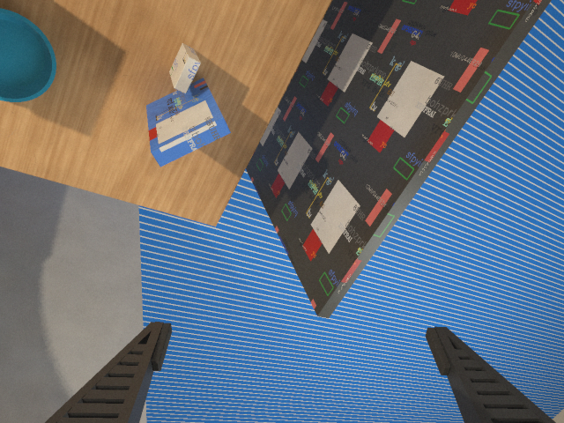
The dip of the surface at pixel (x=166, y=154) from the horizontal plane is 0°.
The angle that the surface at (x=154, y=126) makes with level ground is 90°.
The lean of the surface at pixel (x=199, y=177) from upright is 90°.
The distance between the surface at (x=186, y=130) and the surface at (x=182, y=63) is 9.0 cm.
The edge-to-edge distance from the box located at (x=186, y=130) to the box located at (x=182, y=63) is 1.3 cm.
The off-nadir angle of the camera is 36°.
